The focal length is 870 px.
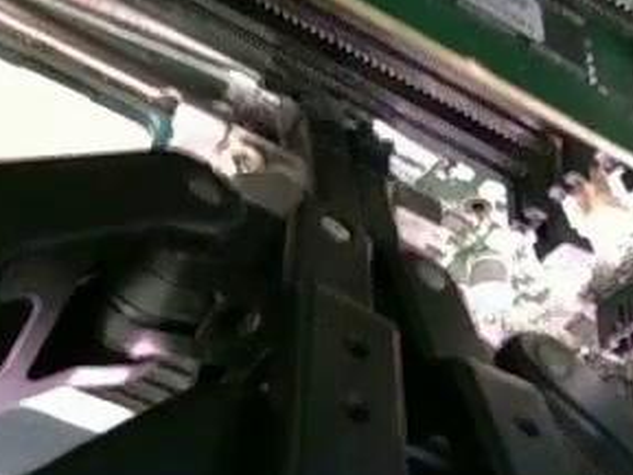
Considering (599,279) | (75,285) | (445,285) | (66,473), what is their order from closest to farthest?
(66,473) → (75,285) → (445,285) → (599,279)

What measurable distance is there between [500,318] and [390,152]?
0.057m

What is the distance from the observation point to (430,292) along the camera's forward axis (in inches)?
4.73

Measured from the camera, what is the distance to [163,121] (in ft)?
0.492

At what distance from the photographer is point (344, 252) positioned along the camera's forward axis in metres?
0.112

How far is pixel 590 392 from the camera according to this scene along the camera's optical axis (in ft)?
0.381

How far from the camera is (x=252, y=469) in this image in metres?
0.078

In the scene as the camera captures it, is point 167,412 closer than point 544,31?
Yes

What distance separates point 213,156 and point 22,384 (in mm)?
68

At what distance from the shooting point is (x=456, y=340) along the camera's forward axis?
0.366 ft

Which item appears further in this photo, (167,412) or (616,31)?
(616,31)

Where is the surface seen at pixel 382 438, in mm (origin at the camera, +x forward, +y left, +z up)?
(80, -6, -18)

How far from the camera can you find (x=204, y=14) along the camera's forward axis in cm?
13.7

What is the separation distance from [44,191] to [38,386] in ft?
0.074

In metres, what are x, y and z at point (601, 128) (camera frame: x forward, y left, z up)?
(0.110, -0.035, 0.014)

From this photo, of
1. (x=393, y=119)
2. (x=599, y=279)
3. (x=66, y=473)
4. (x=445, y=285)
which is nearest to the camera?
(x=66, y=473)

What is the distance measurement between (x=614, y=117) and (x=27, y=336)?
0.254 feet

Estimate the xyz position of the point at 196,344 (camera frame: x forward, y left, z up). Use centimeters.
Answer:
(10.9, 1.5, -1.3)

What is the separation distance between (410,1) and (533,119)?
0.154 ft

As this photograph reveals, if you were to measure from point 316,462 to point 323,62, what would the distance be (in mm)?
83

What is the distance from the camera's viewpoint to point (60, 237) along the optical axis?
0.089 meters

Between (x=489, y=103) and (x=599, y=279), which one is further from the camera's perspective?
(x=599, y=279)

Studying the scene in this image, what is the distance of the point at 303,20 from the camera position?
136 mm
